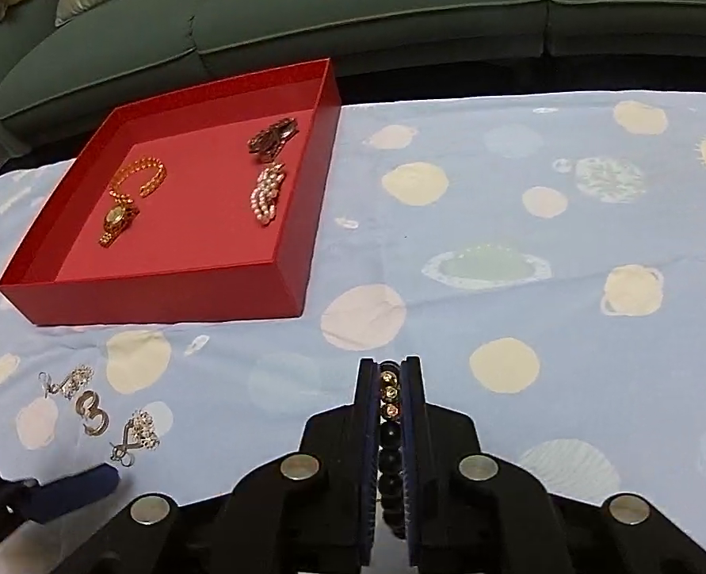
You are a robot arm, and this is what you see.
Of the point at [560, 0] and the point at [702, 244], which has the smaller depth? the point at [702, 244]
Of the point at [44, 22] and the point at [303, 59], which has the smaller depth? the point at [303, 59]
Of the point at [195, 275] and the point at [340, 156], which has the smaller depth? the point at [195, 275]
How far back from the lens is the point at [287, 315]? 28.5 centimeters
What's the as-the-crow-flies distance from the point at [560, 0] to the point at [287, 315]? 79.6 centimeters
